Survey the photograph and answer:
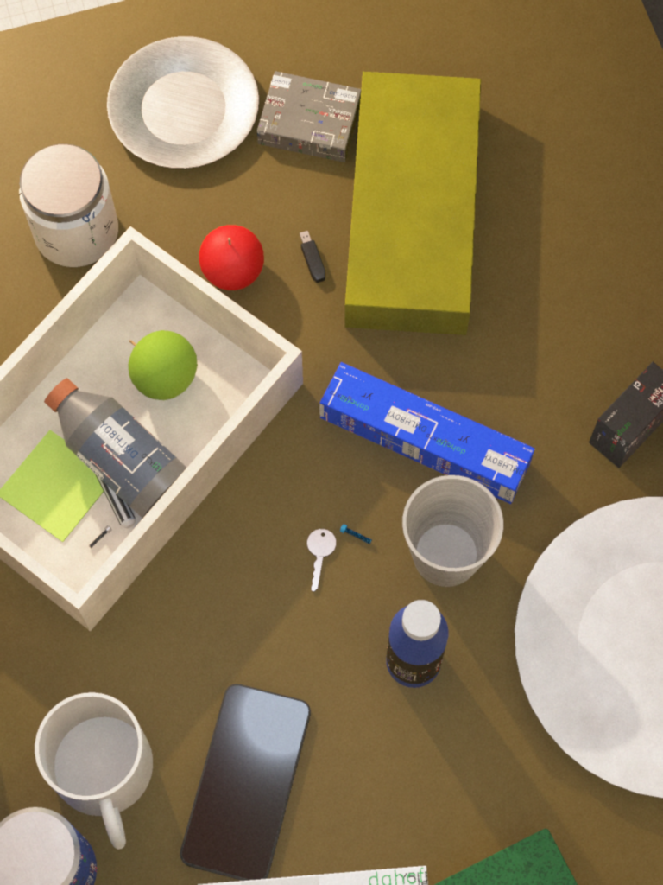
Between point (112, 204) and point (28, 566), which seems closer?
point (28, 566)

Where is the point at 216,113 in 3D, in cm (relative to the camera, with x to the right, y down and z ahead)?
(-11.3, -32.3, 168.5)

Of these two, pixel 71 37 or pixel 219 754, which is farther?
pixel 71 37

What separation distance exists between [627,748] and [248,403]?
44.1 cm

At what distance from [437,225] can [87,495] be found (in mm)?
407

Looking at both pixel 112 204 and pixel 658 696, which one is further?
pixel 112 204

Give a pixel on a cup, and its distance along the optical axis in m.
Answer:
[451, 528], 1.534 m

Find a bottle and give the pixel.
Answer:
(416, 644)

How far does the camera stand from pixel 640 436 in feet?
4.995

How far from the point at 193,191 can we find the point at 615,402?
0.461m

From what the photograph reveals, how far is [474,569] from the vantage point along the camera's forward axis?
4.744 feet

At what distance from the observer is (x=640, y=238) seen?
5.383 ft

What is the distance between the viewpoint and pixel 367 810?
4.760 ft

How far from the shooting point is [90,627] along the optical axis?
4.912 ft

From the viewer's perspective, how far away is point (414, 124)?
162.7 cm

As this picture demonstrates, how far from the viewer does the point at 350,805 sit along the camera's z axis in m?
1.452

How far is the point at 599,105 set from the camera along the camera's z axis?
66.63 inches

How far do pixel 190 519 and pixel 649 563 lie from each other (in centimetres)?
41.2

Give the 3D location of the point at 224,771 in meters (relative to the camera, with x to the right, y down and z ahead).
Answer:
(-0.091, 0.279, 1.454)
